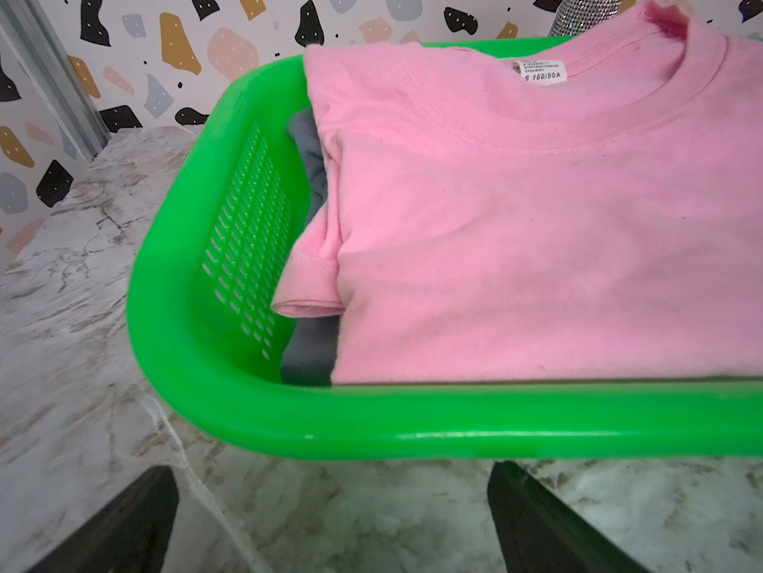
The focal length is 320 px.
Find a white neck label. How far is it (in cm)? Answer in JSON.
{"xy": [543, 73], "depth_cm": 20.7}
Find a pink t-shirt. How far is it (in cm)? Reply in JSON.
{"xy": [550, 223], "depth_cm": 14.4}
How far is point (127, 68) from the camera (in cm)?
38.1
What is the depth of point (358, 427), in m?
0.076
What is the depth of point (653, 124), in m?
0.178
